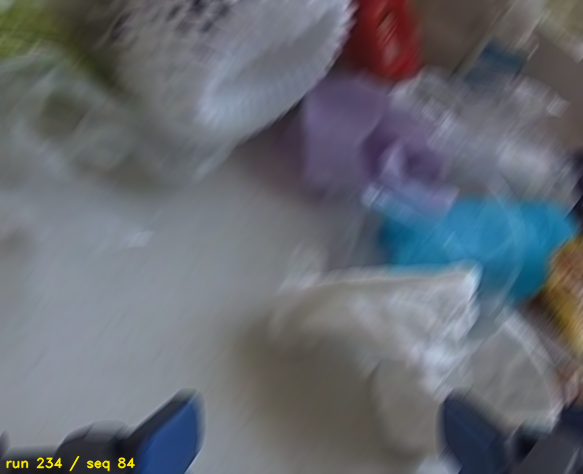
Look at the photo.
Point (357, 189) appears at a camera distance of 9.9 inches.
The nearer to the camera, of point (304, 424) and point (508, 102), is point (304, 424).
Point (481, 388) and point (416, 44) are 7.4 inches apart.
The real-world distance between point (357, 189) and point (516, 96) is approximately 4.1 inches.
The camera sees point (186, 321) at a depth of 7.5 inches.
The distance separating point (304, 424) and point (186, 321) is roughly 2.1 inches.
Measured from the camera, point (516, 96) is 10.5 inches away.
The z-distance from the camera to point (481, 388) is 7.2 inches.
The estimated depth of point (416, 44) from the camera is 11.1 inches.
